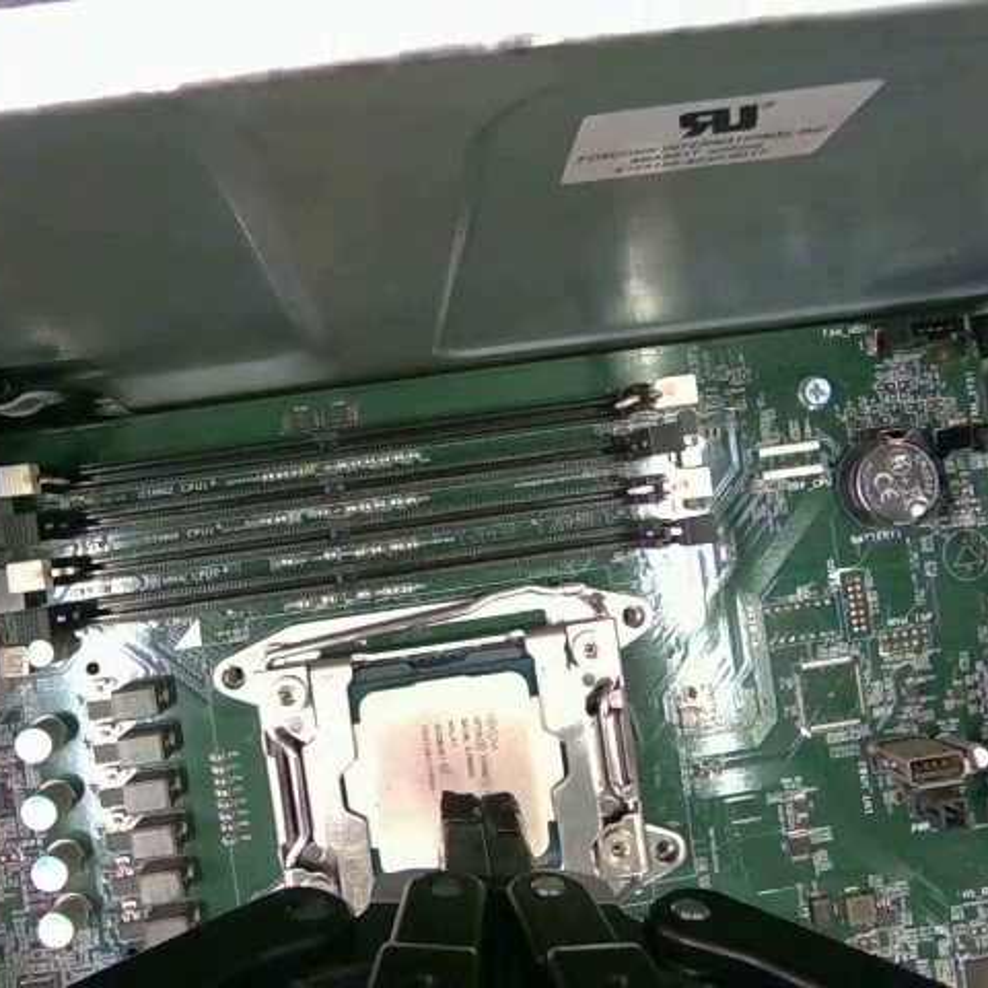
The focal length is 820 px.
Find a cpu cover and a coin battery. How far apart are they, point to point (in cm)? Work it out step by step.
Cpu cover: at (608, 725), depth ≈ 18.5 cm
Coin battery: at (886, 480), depth ≈ 19.1 cm
Gap in the image plane ≈ 8.7 cm
Depth gap = 19.1 - 18.5 = 0.6 cm
Straight-line distance = sqrt(gap in the image plane^2 + depth gap^2) = sqrt(8.7^2 + 0.6^2) = 8.7 cm
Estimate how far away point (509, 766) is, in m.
0.183
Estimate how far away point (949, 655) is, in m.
0.196
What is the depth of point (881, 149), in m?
0.096
